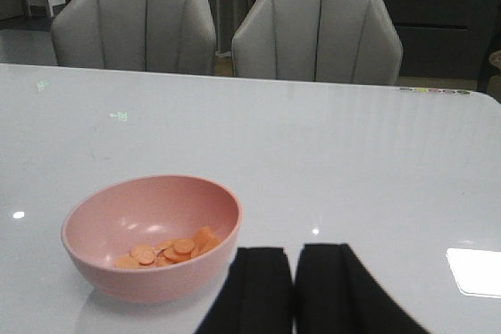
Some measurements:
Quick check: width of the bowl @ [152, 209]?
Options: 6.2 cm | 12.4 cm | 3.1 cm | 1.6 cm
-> 12.4 cm
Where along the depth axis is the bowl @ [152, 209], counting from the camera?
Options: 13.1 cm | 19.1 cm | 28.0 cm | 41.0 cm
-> 41.0 cm
